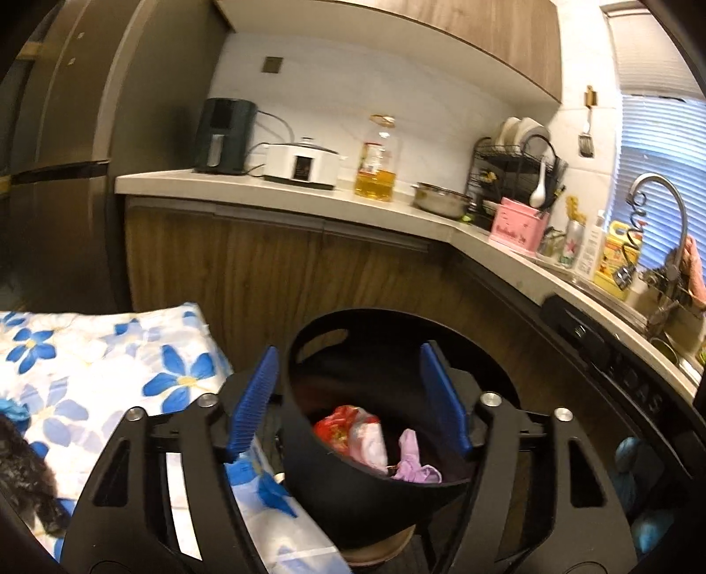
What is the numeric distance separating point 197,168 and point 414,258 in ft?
2.677

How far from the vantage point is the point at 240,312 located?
2.407 ft

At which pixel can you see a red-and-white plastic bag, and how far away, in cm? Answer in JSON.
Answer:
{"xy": [348, 426], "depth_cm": 34.4}

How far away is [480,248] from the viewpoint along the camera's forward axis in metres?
0.545

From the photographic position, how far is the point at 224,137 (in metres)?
0.783

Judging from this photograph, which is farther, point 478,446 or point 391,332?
point 391,332

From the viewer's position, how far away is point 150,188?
543mm

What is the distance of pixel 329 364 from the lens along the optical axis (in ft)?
1.023

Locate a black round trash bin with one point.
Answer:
[308, 353]

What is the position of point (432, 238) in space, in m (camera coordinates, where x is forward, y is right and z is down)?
(0.690, 0.219, -0.115)

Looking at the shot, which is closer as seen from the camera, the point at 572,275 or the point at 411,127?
the point at 572,275

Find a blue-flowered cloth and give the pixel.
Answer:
(102,353)

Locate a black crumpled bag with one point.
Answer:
[22,476]

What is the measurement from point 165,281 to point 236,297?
0.240 m

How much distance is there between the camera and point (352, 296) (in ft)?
2.478

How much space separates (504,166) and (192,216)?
1331 millimetres

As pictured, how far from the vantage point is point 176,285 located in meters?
0.677

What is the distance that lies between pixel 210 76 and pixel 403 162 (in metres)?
1.005

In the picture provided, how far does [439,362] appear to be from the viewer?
0.099m

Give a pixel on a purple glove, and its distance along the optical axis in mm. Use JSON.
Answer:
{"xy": [412, 459], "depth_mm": 303}

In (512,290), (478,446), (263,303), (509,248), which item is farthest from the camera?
(263,303)

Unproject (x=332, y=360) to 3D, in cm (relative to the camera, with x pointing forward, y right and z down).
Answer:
(31.2, -2.0, 9.4)
